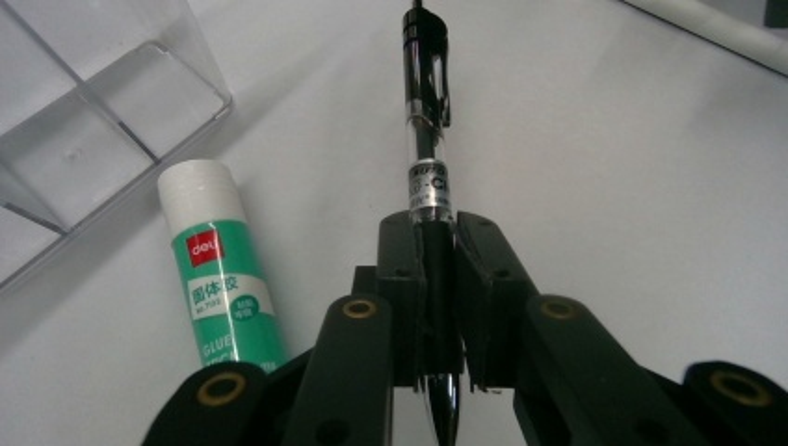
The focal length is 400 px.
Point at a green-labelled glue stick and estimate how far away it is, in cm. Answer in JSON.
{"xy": [227, 300], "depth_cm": 12.3}
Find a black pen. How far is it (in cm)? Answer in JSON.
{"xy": [424, 45], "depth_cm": 12.5}
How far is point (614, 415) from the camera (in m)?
0.048
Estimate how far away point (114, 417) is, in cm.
13.1
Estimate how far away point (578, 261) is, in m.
0.160
